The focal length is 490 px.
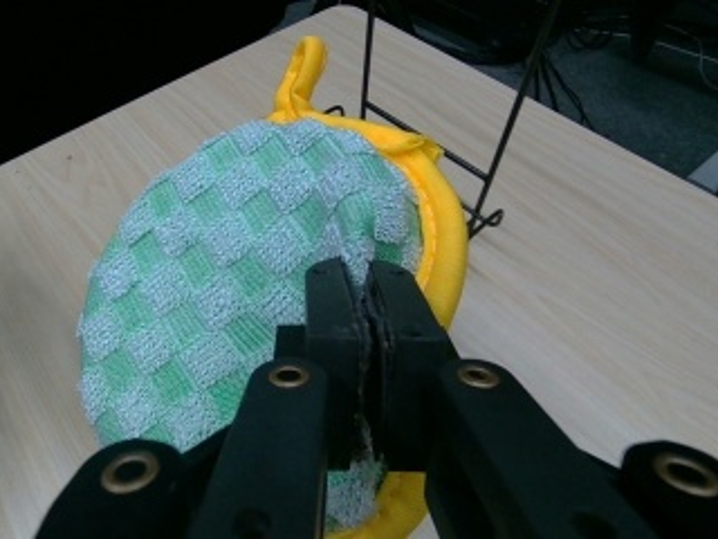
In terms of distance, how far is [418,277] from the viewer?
13.3 cm

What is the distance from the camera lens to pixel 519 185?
1.286 ft

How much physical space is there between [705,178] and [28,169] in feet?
4.740

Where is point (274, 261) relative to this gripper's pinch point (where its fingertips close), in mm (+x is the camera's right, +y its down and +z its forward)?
(-18, -8, 6)

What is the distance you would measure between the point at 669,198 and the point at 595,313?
130mm

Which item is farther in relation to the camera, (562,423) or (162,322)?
(562,423)

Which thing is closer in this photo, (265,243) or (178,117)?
(265,243)

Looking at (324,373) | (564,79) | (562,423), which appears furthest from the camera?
(564,79)

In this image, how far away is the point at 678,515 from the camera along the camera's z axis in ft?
0.178

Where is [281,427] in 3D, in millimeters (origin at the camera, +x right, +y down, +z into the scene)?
(-10, 20, 60)

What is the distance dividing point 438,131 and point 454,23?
139.3 cm

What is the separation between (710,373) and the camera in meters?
0.305

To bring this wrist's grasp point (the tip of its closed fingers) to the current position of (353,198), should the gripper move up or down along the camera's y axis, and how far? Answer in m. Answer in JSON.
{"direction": "up", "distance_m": 0.024}

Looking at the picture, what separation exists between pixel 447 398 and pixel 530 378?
25.1cm

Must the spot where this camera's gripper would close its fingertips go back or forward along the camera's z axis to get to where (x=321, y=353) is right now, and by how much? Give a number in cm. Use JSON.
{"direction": "back", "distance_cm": 3.5}

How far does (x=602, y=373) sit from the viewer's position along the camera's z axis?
303 mm

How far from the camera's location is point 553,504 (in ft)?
0.168

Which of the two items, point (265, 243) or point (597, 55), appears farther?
point (597, 55)

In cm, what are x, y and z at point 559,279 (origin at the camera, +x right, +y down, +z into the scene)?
(13.3, 0.7, 34.1)

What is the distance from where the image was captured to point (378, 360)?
3.29 inches

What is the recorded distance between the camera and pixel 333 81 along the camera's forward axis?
1.518 feet

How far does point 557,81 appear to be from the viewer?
151.3cm

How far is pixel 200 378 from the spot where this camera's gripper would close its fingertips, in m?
0.041

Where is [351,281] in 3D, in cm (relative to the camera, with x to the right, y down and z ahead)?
(-0.2, 0.3, 10.3)

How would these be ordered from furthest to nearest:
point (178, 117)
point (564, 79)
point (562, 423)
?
point (564, 79), point (178, 117), point (562, 423)

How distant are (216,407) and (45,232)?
328 mm

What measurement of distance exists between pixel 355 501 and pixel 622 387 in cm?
25.7
